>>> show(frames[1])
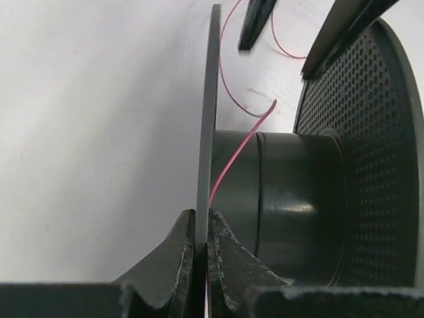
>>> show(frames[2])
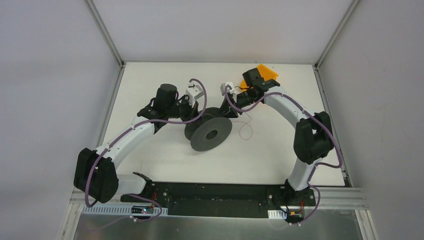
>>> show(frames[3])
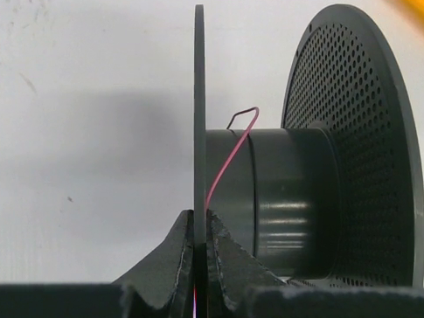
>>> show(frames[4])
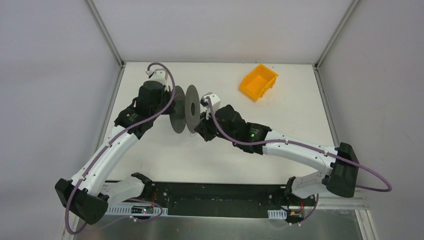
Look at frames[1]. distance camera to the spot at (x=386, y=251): 133 mm
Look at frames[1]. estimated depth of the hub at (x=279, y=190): 166 mm
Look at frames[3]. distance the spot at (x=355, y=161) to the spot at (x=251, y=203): 48 mm
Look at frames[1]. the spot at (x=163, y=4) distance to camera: 329 mm
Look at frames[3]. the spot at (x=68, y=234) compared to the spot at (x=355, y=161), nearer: The spot at (x=355, y=161)
